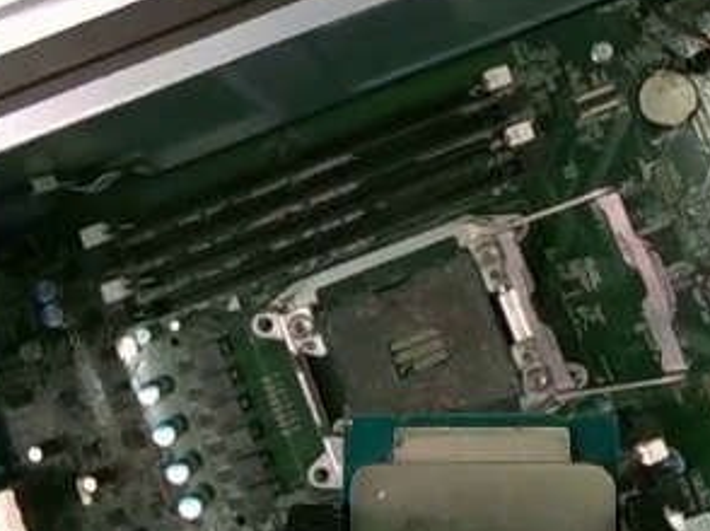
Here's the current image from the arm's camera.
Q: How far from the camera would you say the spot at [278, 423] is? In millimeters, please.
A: Approximately 344 mm.
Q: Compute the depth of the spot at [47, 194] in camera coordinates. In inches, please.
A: Estimated at 12 in.
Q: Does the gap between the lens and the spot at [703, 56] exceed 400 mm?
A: no
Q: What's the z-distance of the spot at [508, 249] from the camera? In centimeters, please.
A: Somewhere near 33 cm.
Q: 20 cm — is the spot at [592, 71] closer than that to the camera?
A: no
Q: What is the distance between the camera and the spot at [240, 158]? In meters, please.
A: Approximately 0.34 m.
